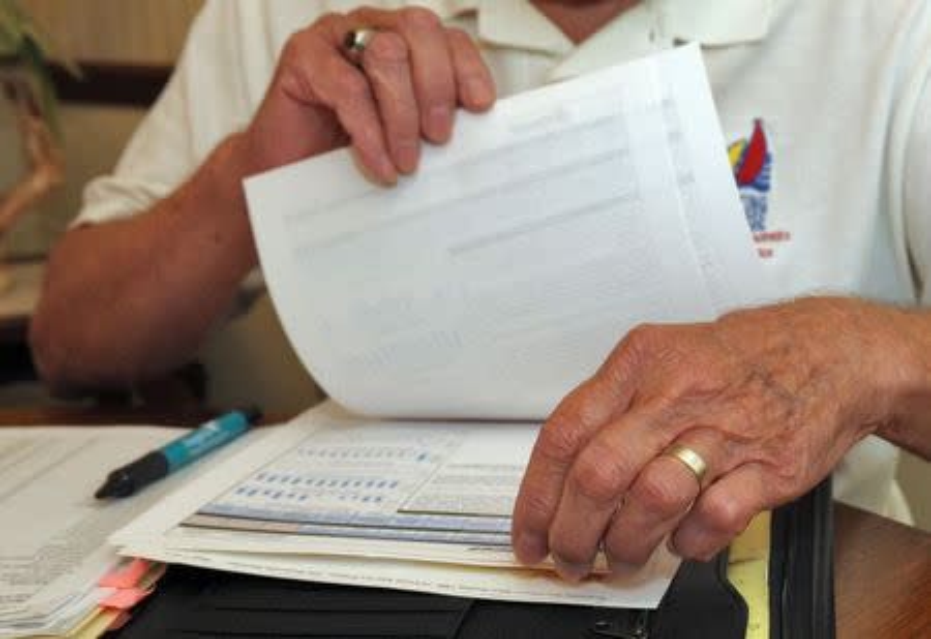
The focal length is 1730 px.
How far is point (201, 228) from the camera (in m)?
0.962
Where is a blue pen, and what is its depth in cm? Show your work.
Position in the image: (176, 453)
Edges: (96, 497), (259, 412)
Span in pixels = √((259 − 96)² + (497 − 412)²) = 184 px
Physical span ≈ 8.6 cm
Depth = focal length × physical span ÷ span in pixels = 1730 × 8.6 ÷ 184 = 80.9 cm
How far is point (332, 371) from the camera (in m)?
0.833
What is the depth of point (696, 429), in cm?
63.5
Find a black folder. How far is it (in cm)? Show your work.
Position in the image: (509, 619)
Edges: (118, 631), (832, 588)
Span in pixels = √((832 − 118)² + (631 − 588)²) = 715 px
Physical span ≈ 26.7 cm
Depth = focal length × physical span ÷ span in pixels = 1730 × 26.7 ÷ 715 = 64.6 cm
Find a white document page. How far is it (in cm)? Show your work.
Position in the image: (373, 528)
Edges: (112, 536), (675, 561)
Span in pixels = √((675 − 112)² + (561 − 536)²) = 564 px
Physical span ≈ 22.8 cm
Depth = focal length × physical span ÷ span in pixels = 1730 × 22.8 ÷ 564 = 69.9 cm
